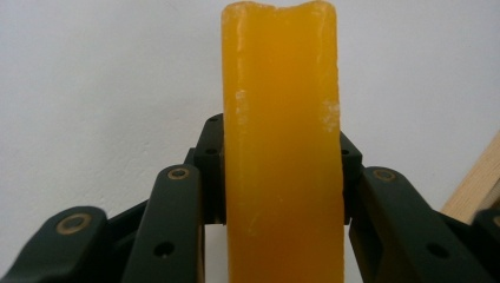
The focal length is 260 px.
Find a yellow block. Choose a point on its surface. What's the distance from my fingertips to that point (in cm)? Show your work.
Where the fingertips would meet: at (261, 130), depth: about 10.8 cm
Yellow block: at (283, 162), depth: about 7.4 cm
Forward = object depth - fingertip depth = 7.4 - 10.8 = -3.4 cm
Right of the fingertips: about 0.5 cm
Down from the fingertips: about 1.1 cm
Straight-line distance = sqrt(forward^2 + right^2 + down^2) = sqrt((-3.4)^2 + 0.5^2 + 1.1^2) = 3.6 cm
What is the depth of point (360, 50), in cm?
16.9
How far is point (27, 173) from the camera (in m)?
0.152
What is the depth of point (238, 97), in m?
0.073
